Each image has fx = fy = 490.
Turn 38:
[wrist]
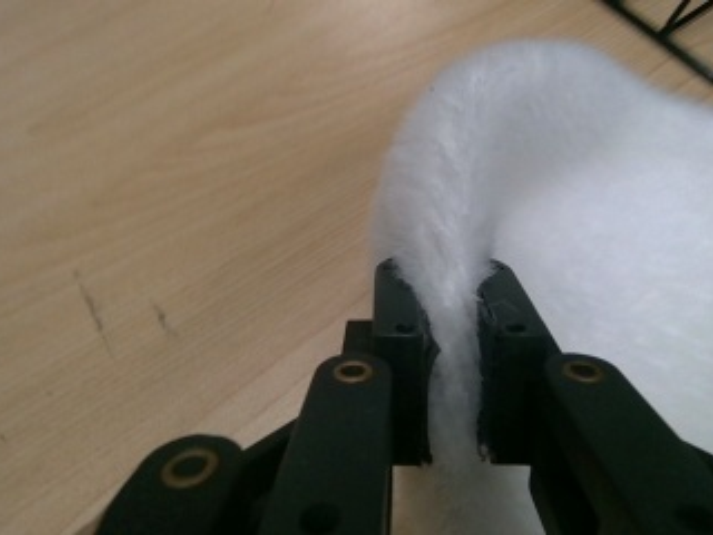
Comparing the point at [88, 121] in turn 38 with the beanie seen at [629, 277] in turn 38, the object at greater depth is the point at [88, 121] in turn 38.
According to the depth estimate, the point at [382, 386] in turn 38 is 6.9 cm from the camera.
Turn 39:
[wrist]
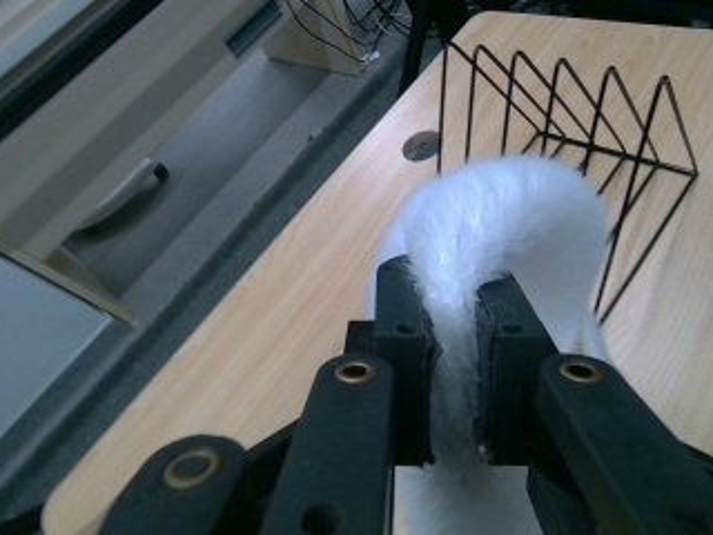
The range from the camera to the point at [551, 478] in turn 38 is 6.9 cm.
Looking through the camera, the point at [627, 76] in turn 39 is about 49.5 cm away.
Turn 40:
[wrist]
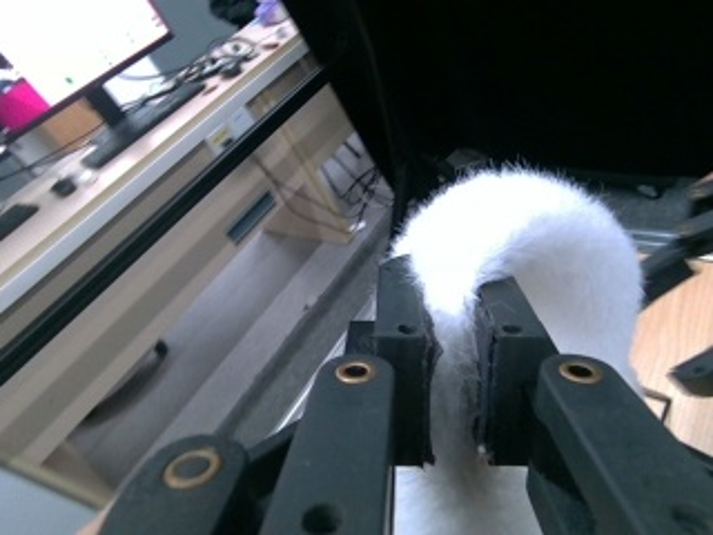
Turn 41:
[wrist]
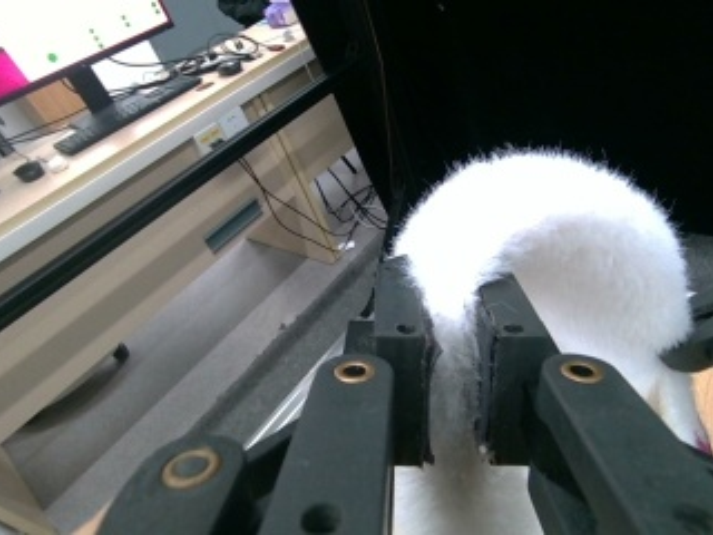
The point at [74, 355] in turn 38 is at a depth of 18.3 cm.
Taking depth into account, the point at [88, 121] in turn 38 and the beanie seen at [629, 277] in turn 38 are 23.7 cm apart.
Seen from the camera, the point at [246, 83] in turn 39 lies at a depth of 206.5 cm.
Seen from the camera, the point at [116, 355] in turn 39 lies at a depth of 149.5 cm.
